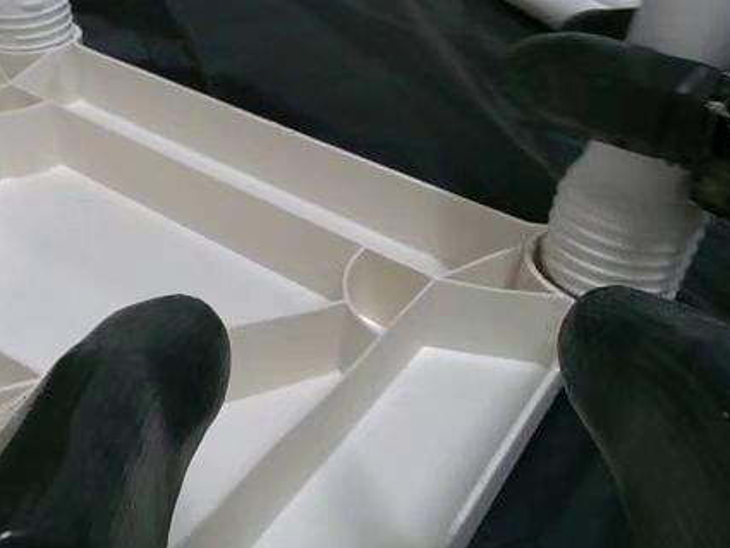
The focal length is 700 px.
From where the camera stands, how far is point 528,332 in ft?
0.767

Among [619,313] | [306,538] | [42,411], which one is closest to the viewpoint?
[42,411]

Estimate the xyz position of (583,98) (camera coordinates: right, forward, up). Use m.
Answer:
(0.062, 0.204, 0.050)

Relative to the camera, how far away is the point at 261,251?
28.0 centimetres

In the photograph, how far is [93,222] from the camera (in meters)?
0.295

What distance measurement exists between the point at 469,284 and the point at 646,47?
0.086m

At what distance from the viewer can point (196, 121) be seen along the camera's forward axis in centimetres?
32.2

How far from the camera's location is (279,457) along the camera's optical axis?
19.0cm

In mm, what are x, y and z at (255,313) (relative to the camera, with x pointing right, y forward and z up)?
(-41, 261, -15)

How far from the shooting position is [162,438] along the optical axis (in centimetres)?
7.7

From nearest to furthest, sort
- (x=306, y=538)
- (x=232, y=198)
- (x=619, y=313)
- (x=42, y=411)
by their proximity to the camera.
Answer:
1. (x=42, y=411)
2. (x=619, y=313)
3. (x=306, y=538)
4. (x=232, y=198)

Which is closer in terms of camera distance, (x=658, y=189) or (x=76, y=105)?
(x=658, y=189)

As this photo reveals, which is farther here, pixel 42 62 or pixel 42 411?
pixel 42 62

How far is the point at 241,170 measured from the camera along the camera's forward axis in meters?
0.318

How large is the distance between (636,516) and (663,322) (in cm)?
2.3

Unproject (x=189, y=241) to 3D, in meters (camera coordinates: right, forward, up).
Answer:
(-0.074, 0.292, 0.014)

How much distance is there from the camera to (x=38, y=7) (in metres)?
0.339

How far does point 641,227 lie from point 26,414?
0.664 feet

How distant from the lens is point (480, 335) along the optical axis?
0.238m

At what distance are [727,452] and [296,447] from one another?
14.3cm

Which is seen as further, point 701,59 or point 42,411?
point 701,59

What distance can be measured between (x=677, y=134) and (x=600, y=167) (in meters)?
0.037

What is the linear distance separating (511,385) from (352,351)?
0.175 ft
